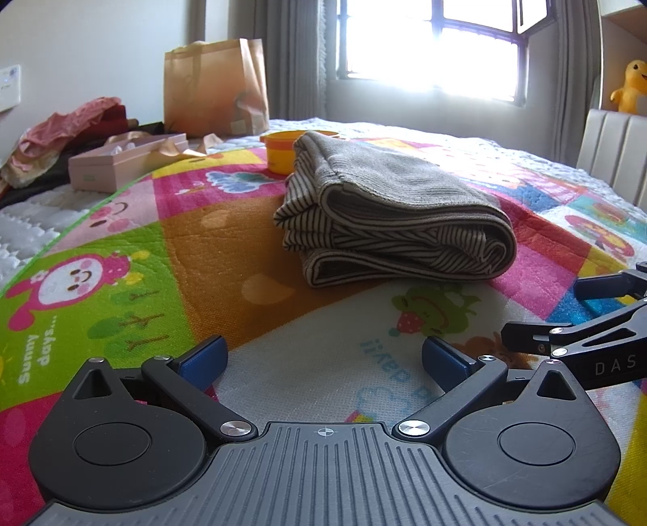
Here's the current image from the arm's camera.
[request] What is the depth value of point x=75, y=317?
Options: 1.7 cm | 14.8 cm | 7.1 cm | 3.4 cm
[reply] 14.8 cm
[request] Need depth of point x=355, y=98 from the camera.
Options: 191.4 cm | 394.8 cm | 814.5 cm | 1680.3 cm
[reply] 191.4 cm
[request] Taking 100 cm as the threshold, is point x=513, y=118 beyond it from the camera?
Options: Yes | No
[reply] Yes
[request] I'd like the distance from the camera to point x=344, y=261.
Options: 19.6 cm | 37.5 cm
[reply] 19.6 cm
